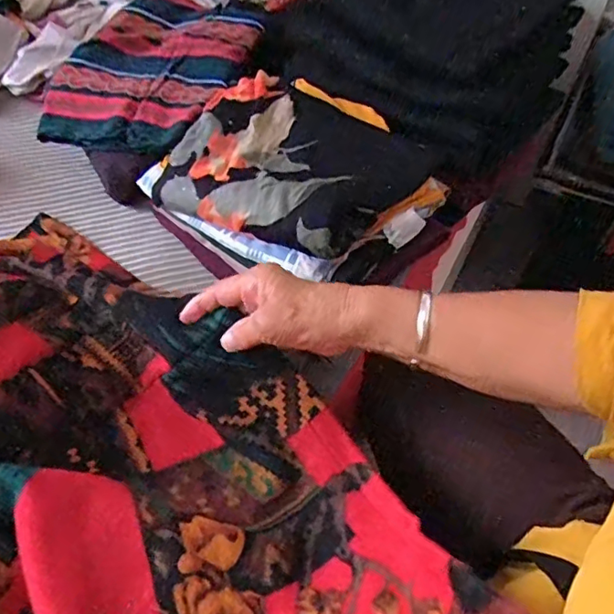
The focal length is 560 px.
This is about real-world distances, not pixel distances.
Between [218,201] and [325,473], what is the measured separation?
25.3cm

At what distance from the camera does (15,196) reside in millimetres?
663

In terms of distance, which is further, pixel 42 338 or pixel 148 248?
pixel 148 248

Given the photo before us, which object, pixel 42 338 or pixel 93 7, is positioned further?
pixel 93 7

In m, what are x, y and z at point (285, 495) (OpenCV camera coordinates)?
(-0.017, 0.149, 0.442)

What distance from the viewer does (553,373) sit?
38.3 cm

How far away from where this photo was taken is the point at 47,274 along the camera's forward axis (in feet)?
1.617

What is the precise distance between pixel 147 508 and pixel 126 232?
33.4 centimetres

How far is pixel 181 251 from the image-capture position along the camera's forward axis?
1.980 feet

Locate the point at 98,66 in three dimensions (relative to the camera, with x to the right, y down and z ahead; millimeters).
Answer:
(-243, -281, 651)

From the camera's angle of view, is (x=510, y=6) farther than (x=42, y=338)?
Yes

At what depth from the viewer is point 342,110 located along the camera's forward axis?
0.578 metres

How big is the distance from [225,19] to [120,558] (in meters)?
0.613

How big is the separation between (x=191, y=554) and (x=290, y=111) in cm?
40.7

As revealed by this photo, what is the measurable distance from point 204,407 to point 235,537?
11.0cm

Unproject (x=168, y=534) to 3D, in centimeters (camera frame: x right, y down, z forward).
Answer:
(-9.7, 15.9, 39.1)

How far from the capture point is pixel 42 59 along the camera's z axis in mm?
754

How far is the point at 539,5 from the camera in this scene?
1.963ft

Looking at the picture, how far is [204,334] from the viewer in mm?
456

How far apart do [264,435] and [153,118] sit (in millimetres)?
370

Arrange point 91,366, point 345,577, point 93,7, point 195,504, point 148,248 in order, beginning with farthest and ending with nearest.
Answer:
point 93,7 → point 148,248 → point 91,366 → point 195,504 → point 345,577

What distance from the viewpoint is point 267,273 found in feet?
1.417

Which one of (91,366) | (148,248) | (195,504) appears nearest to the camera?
(195,504)
